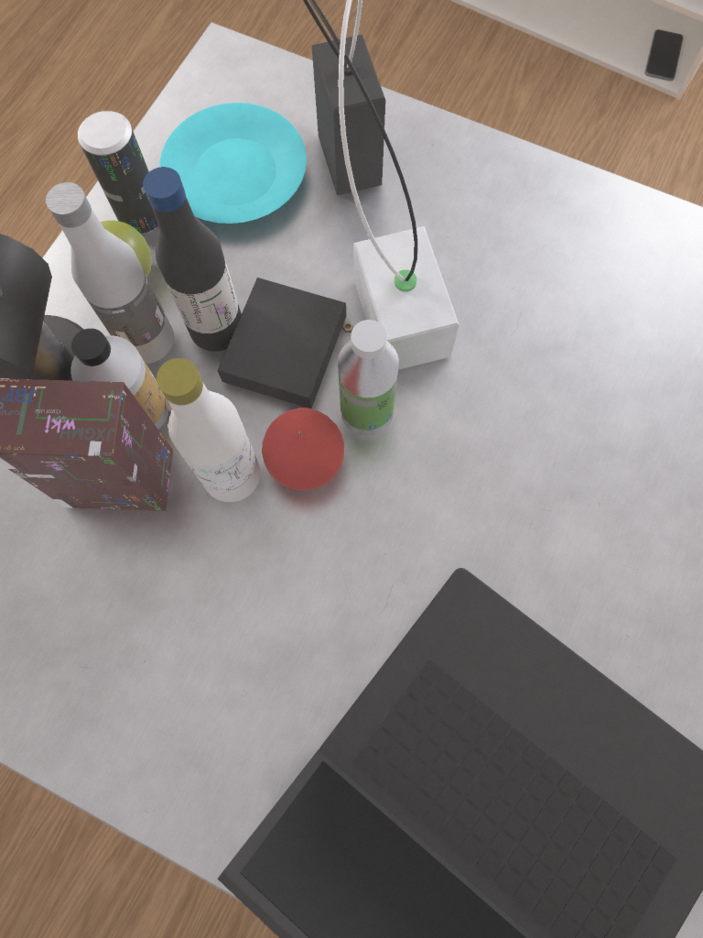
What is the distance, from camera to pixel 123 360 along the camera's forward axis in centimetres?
65.1

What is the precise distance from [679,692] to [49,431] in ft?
1.97

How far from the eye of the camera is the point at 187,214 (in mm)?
603

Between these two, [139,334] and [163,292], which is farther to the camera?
[163,292]

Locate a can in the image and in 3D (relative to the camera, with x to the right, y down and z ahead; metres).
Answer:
(118, 168), at (-0.233, -0.301, 0.728)

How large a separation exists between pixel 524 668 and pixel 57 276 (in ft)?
2.13

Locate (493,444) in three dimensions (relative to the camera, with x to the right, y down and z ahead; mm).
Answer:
(147, -25, 750)

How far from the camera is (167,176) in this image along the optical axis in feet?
1.89

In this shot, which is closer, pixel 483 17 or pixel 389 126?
pixel 389 126

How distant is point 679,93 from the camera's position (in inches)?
66.99

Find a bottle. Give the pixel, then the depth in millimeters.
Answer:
(367, 379), 637 millimeters

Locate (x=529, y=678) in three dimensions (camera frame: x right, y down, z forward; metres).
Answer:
(0.163, 0.192, 0.667)

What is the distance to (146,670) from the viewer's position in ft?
2.24

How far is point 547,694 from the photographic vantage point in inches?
26.07

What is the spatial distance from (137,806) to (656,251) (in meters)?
0.78

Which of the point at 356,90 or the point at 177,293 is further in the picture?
the point at 356,90

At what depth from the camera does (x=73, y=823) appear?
1249 mm

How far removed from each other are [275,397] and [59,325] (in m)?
0.23

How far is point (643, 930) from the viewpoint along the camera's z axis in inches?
23.78
